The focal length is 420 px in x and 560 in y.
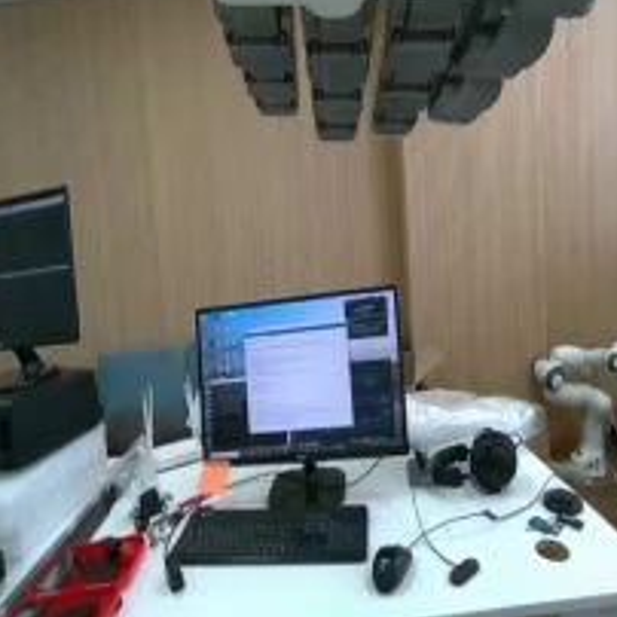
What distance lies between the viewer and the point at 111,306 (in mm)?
2847

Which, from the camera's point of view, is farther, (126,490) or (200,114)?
(200,114)

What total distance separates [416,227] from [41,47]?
259.3 centimetres

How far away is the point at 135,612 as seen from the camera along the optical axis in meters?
0.814

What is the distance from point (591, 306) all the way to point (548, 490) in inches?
87.20

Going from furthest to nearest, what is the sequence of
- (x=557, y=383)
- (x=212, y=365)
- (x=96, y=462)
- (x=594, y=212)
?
(x=594, y=212) → (x=557, y=383) → (x=96, y=462) → (x=212, y=365)

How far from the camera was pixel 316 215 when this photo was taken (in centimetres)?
277.7

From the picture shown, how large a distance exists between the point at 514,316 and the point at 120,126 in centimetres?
271.2

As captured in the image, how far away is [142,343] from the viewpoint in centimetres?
284.8

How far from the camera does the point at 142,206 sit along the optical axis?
2.803 metres

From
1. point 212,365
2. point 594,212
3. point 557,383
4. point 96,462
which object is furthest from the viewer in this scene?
point 594,212

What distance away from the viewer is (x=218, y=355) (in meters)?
1.132

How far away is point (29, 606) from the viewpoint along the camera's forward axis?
832mm

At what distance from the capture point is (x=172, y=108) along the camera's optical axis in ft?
9.018

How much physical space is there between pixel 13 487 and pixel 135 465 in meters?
0.277

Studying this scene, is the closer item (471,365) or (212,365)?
(212,365)

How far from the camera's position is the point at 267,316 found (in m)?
1.115

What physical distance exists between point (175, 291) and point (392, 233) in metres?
1.482

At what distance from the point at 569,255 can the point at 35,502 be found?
2969 mm

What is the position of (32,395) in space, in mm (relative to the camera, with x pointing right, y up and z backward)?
(-736, -175, -1110)

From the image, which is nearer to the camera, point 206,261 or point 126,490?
point 126,490

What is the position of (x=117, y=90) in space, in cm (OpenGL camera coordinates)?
(-126.6, 109.2, -274.6)

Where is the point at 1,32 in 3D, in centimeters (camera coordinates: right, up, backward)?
(-200.4, 136.1, -270.1)
